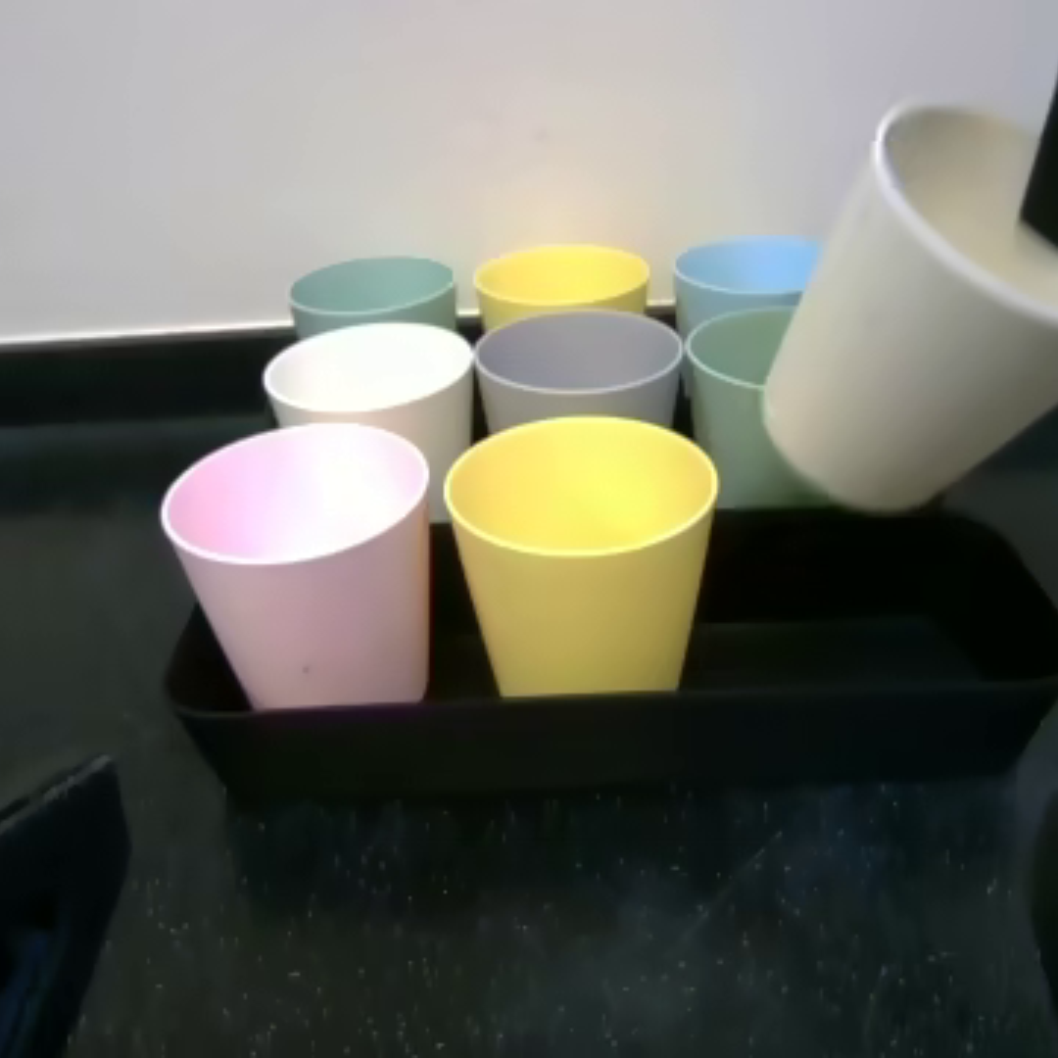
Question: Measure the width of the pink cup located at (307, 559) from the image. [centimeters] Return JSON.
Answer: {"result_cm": 6.9}

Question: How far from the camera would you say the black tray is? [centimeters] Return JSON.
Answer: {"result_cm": 26.2}

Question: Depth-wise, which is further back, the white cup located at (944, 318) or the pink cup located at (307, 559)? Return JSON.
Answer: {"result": "pink cup"}

